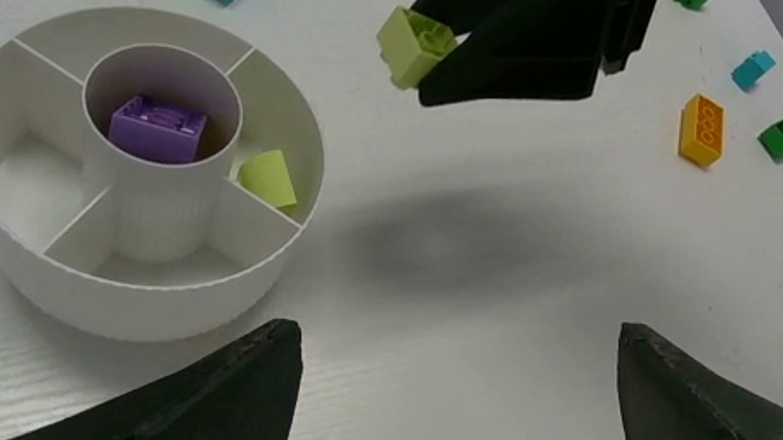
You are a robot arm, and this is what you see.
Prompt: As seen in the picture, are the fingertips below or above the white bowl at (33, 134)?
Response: below

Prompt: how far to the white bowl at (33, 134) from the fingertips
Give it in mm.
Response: 300

